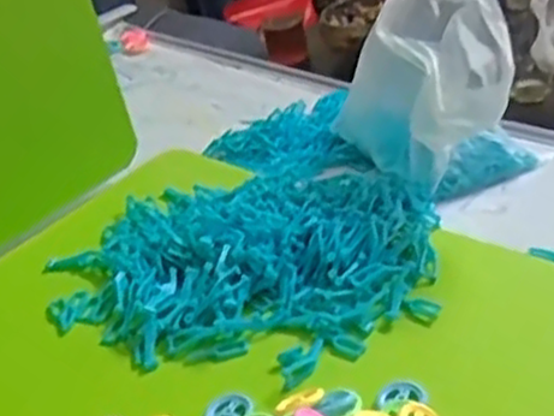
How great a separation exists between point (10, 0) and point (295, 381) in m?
0.394

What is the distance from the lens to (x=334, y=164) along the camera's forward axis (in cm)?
72.3

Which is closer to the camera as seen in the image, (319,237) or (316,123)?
(319,237)

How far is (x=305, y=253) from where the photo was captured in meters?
0.599

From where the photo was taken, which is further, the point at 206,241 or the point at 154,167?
the point at 154,167

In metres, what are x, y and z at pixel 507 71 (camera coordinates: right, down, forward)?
(0.155, -0.092, 0.567)

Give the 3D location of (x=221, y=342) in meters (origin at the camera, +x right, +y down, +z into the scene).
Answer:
(-0.035, 0.086, 0.566)

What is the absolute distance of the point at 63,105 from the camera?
0.748 meters

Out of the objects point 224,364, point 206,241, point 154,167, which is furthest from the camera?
point 154,167

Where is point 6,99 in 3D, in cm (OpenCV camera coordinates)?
(-22.2, -9.0, 75.0)

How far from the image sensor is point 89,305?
622 mm

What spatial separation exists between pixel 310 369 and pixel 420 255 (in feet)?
0.379

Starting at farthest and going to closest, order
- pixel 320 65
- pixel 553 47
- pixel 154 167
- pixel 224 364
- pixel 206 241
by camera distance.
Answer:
pixel 320 65
pixel 553 47
pixel 154 167
pixel 206 241
pixel 224 364

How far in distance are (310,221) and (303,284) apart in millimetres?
50

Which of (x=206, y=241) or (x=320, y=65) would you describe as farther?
(x=320, y=65)

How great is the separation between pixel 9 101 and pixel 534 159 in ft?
1.432

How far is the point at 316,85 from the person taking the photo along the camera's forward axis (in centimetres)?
85.7

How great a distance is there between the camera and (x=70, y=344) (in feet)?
1.966

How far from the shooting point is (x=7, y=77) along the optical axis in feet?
2.433

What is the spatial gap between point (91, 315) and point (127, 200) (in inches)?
4.73

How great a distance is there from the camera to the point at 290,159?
2.448 feet

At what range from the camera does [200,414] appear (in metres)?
0.534

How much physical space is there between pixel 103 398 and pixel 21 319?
0.105 meters
